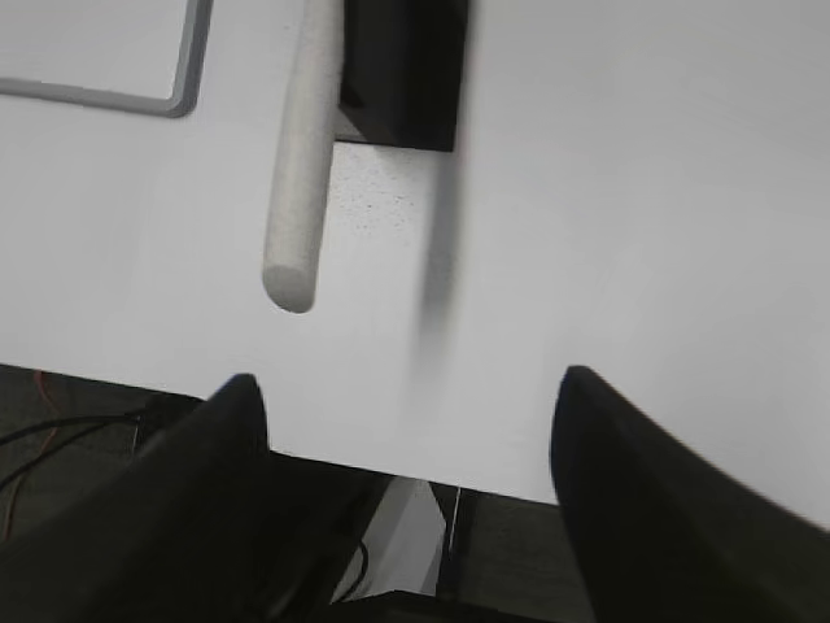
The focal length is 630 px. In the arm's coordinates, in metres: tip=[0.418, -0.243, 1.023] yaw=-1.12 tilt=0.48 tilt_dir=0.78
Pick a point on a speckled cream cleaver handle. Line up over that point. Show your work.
Speckled cream cleaver handle: at (313, 96)
Spot straight below the gripper: (476, 344)
Offset right in the picture: about -0.048 m
Offset up in the picture: about 0.096 m
Picture right, in the arm's axes = (cos(yaw), sin(yaw)) = (cos(-1.12), sin(-1.12)) = (0.436, -0.900)
Picture up, in the arm's axes = (-sin(yaw), cos(yaw)) = (0.900, 0.436)
Move = offset right * picture right + offset up * picture up = -0.048 * (0.436, -0.900) + 0.096 * (0.900, 0.436) = (0.065, 0.085) m
New position = tip + move = (0.418, -0.243) + (0.065, 0.085) = (0.483, -0.158) m
Distance to move = sqrt(0.065^2 + 0.085^2) = 0.107 m
Lined up before the move (within 0.02 m)? 0.107 >= 0.02, so no
